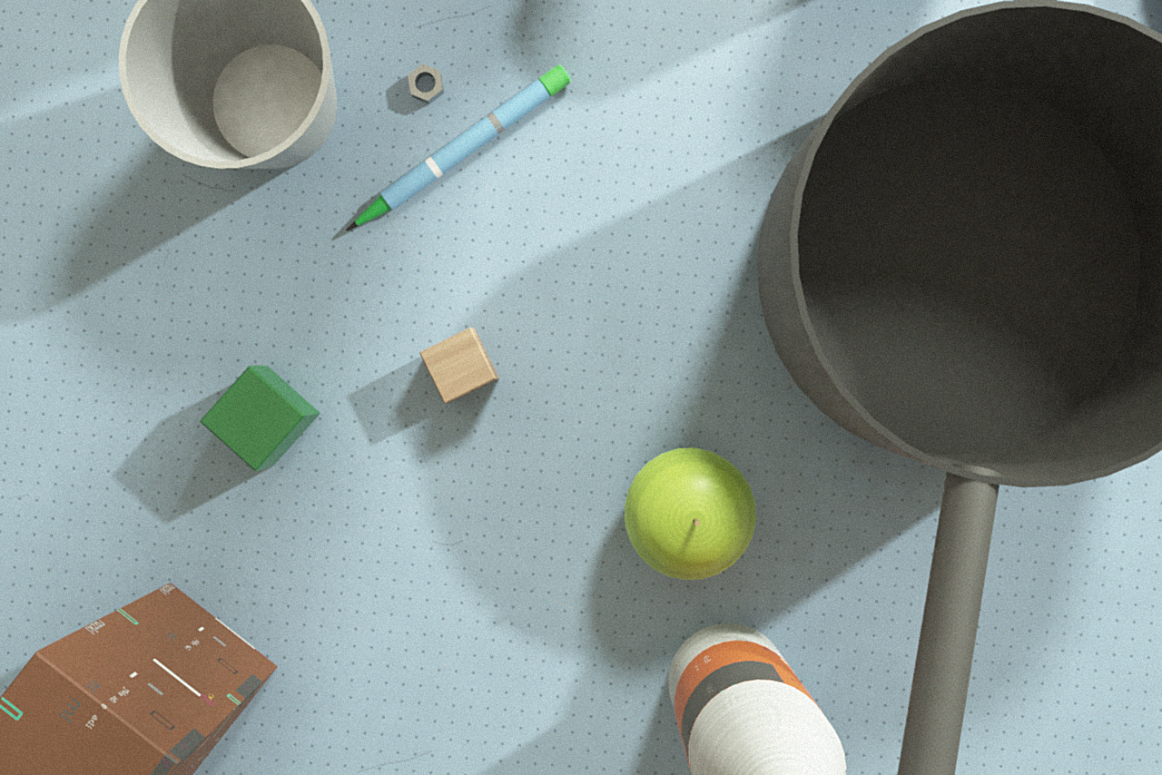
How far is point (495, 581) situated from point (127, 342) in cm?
22.0

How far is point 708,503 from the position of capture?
1.854 ft

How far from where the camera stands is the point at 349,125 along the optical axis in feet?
2.033

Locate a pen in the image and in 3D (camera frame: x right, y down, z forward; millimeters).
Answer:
(466,144), at (-57, -120, 609)

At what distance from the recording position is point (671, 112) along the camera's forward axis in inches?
24.39

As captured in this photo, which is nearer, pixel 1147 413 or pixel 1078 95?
pixel 1147 413

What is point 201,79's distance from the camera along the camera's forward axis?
60.1 centimetres

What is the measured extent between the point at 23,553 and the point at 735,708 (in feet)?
1.219

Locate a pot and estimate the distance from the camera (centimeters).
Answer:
(979,282), 61.7 centimeters

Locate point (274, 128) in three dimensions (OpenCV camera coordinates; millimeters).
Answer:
(-153, -129, 616)

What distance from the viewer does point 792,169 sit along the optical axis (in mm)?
547

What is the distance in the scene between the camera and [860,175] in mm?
616

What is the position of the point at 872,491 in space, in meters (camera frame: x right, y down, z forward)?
(0.147, 0.052, 0.622)

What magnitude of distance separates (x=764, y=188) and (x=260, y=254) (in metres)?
0.255

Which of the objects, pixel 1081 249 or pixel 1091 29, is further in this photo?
pixel 1081 249

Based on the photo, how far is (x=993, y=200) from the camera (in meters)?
0.616

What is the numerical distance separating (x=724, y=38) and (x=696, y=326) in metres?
0.145

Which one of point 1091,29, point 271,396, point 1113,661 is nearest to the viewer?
point 1091,29

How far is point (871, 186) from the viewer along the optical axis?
616 mm
